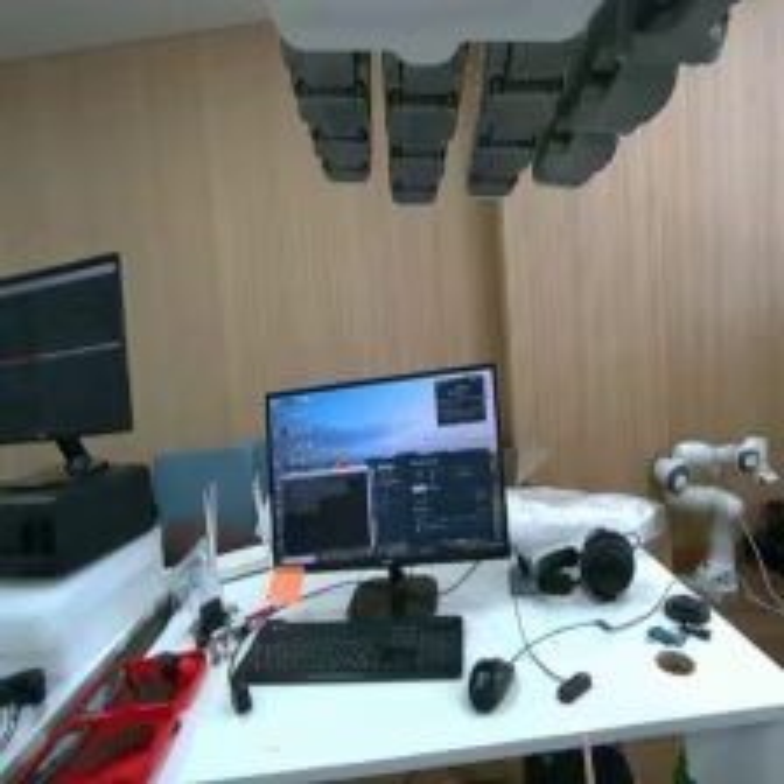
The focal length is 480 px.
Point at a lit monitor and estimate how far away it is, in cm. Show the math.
Location: (386, 474)
Edge pixels: (274, 502), (502, 487)
Apparent size = sqrt((502 - 274)^2 + (502 - 487)^2) = 228 px
True size ≈ 52.1 cm
Distance from the camera = focal length * true size / apparent size = 480 * 52.1 / 228 = 109.7 cm
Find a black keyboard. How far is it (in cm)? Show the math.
Location: (358, 649)
Edge pixels: (249, 653), (459, 648)
Apparent size = sqrt((459 - 249)^2 + (653 - 648)^2) = 210 px
True size ≈ 42.4 cm
Distance from the camera = focal length * true size / apparent size = 480 * 42.4 / 210 = 96.9 cm
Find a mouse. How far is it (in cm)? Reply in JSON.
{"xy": [491, 684], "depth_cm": 78.1}
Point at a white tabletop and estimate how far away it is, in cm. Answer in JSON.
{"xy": [596, 698], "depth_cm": 76.4}
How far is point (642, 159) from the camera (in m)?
2.53
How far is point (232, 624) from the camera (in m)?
1.10
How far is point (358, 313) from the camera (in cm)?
281.6
